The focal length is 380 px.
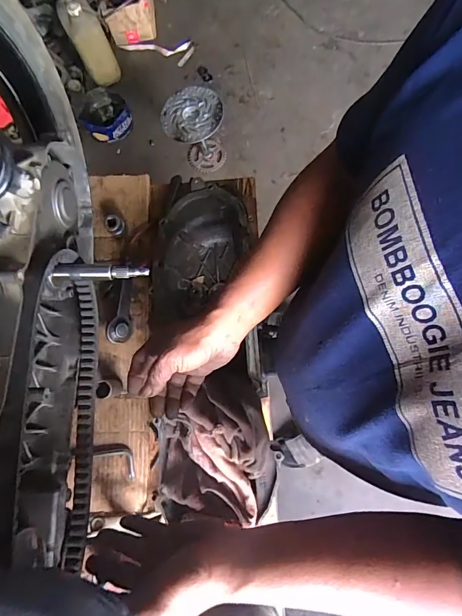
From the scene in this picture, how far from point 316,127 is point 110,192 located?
112.1 cm

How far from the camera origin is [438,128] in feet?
0.710

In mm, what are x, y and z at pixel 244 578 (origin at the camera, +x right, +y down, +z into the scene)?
(11, 225, 316)

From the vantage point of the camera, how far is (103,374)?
619mm

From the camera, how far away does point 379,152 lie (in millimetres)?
265

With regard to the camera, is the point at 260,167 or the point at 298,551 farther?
the point at 260,167

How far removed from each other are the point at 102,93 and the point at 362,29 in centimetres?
114.7

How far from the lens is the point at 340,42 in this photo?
1.601 metres

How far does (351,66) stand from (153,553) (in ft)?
5.938

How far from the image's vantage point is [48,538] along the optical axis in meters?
0.374

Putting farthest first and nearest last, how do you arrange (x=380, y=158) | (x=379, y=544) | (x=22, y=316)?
(x=379, y=544) → (x=22, y=316) → (x=380, y=158)

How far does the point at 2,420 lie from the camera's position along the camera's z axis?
0.279 meters

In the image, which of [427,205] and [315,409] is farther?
[315,409]

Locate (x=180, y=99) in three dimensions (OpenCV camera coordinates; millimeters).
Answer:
(-171, -706, 1265)

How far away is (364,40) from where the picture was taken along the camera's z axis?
1.605 m

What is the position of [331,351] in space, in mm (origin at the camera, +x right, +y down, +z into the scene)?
(84, 36, 317)

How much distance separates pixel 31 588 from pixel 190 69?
185.7cm

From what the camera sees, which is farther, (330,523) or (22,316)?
(330,523)

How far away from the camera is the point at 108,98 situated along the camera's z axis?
4.995ft

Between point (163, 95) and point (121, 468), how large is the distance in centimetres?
155.2

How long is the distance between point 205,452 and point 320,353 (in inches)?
9.44

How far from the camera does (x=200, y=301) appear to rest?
2.028ft

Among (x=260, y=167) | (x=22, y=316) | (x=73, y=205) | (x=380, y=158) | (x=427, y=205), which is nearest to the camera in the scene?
(x=427, y=205)
